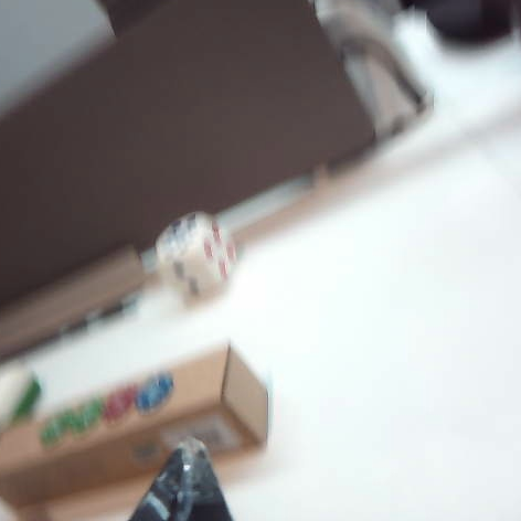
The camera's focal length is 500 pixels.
In the direction the gripper is pointing, how far off is the box at (210, 399)?
21.5 cm
